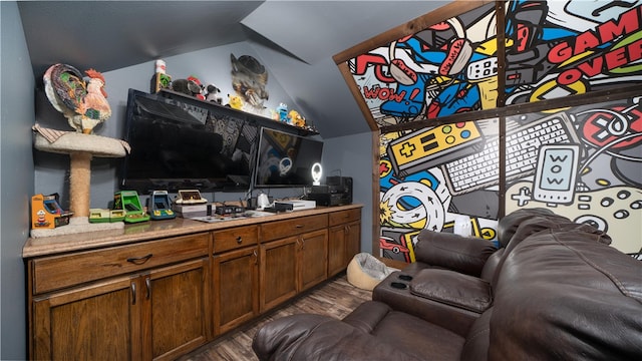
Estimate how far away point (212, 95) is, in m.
2.04
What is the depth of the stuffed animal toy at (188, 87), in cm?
186.1
